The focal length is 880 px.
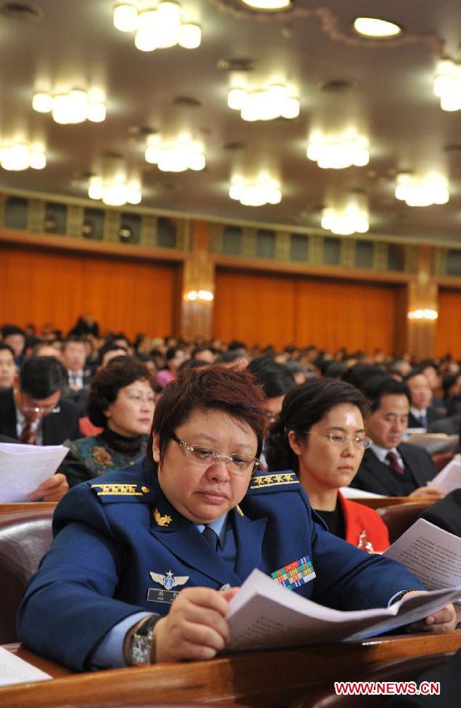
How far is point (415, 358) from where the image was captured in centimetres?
1889

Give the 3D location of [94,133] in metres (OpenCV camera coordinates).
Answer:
(-1.92, -3.12, 12.39)

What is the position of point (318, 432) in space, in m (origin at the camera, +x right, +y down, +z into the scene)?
(0.30, 0.27, 3.03)

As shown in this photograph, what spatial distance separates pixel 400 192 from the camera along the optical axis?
46.6 ft

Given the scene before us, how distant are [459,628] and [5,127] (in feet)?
38.2

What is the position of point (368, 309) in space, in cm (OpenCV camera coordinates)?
(342, -109, 2164)

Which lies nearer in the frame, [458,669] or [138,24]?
[458,669]

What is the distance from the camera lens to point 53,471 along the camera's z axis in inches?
132

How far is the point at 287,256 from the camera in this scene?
19.9 metres

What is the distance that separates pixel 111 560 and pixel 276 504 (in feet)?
1.46

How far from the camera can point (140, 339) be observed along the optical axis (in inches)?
590

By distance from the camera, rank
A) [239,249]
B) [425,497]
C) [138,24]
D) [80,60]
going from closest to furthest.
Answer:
1. [425,497]
2. [138,24]
3. [80,60]
4. [239,249]

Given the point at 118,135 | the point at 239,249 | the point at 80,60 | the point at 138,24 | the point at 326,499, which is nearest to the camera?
the point at 326,499

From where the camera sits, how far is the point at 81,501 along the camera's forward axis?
1.81 m

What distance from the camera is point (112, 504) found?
6.00 feet

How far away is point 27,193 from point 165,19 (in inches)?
397

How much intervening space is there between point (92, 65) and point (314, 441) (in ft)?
24.3

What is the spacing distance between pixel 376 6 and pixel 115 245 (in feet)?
36.8

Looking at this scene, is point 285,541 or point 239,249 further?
point 239,249

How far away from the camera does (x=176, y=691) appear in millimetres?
1317

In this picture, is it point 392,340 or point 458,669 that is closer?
point 458,669

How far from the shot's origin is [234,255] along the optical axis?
19328 mm

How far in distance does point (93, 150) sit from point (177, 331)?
655cm
